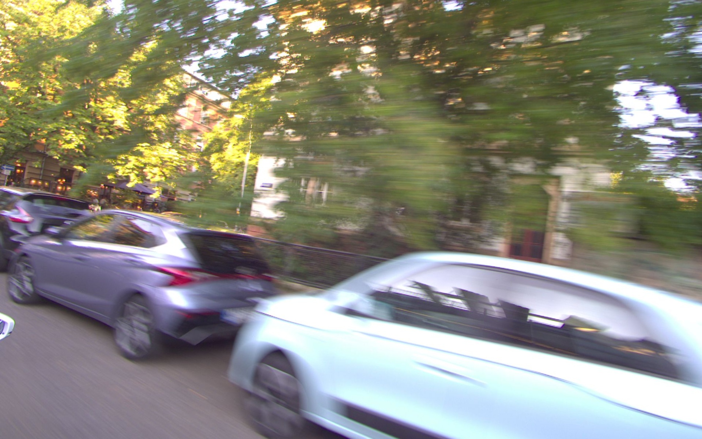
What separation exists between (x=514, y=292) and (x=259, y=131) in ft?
8.31

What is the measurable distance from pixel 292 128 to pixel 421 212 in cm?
142

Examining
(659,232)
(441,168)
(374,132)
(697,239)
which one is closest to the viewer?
(441,168)

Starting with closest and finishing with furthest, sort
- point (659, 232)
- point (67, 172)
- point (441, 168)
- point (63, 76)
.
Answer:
point (441, 168), point (63, 76), point (659, 232), point (67, 172)

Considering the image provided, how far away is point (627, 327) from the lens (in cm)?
255

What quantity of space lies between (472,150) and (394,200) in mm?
1277

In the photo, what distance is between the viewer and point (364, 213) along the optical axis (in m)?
3.11

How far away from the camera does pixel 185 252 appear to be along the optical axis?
12.0ft

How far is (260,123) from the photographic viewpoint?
10.7ft

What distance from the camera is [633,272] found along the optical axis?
549cm

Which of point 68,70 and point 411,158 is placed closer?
point 411,158

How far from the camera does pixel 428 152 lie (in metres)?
2.89

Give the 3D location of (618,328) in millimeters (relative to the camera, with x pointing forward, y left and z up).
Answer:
(2791, -2053, -737)

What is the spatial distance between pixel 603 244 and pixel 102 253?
529cm

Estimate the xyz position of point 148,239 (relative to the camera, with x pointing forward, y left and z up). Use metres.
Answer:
(3.90, 2.20, -0.11)

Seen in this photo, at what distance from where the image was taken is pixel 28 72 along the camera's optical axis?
157 inches

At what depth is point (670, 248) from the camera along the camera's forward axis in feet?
15.1

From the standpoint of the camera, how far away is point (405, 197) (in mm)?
2448

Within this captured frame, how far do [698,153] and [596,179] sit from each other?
6.38 feet

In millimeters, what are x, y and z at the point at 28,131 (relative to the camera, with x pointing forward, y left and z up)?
(21311, 19148, 5542)

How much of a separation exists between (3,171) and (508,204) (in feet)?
101

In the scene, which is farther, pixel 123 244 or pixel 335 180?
pixel 123 244

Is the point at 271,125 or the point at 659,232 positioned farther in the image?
the point at 659,232
